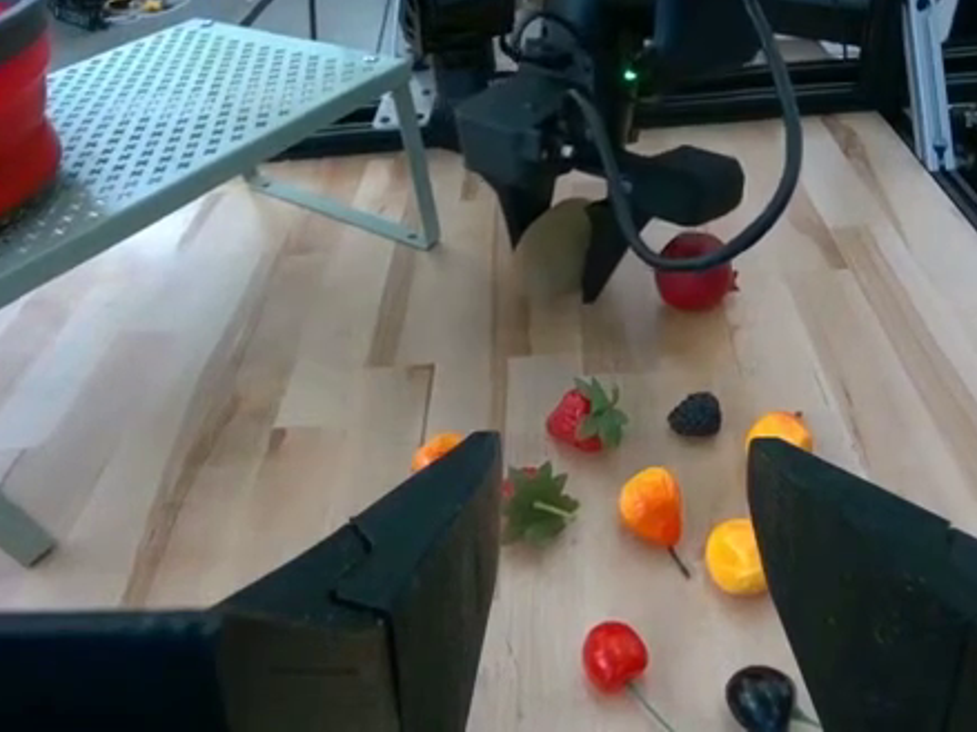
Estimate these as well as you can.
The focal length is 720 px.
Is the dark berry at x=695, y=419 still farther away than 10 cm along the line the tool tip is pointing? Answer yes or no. Yes.
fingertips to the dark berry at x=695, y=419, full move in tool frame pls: 5.7 cm right, 10.7 cm down, 23.2 cm forward.
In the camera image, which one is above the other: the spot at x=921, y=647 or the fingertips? The fingertips.
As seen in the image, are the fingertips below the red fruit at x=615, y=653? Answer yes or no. No.
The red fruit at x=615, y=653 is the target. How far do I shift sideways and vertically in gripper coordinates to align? 1.0 cm right, 15.0 cm down.
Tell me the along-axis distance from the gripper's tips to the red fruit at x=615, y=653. 11.9 cm.
